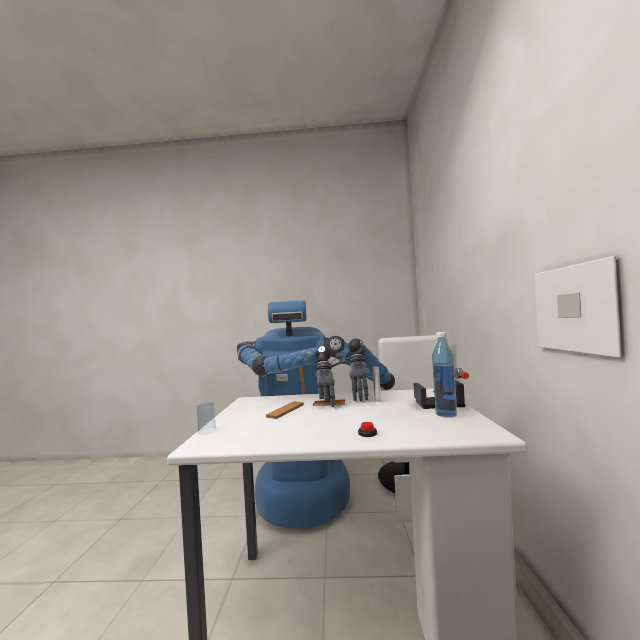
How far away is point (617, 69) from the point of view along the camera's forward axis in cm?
67.9

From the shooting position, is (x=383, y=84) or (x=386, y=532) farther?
(x=383, y=84)

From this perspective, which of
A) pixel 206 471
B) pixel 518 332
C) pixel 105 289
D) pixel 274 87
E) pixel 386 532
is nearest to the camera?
pixel 518 332

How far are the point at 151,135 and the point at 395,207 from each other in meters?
2.112

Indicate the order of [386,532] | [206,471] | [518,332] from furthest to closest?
1. [206,471]
2. [386,532]
3. [518,332]

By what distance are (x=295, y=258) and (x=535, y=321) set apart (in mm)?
1792

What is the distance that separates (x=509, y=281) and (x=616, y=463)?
0.656m

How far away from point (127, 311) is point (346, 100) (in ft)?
8.044

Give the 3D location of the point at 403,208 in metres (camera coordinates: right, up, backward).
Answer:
(0.691, 0.922, -2.383)

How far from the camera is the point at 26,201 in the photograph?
2.537m

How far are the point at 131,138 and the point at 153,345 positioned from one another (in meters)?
1.749

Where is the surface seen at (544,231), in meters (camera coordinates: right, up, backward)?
(0.731, 0.288, -0.938)

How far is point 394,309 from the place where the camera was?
2.387m

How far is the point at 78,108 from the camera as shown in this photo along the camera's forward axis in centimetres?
206.2

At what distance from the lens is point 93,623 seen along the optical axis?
42.52 inches

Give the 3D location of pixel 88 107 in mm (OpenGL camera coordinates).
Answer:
(-1654, 1518, -2059)

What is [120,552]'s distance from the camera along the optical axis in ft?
4.660

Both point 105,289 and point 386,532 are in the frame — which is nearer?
point 386,532

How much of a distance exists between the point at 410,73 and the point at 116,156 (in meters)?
2.449

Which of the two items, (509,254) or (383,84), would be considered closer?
(509,254)

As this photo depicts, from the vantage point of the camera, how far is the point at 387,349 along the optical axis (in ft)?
5.438

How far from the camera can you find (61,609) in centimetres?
114.3

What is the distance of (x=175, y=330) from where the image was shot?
97.45 inches
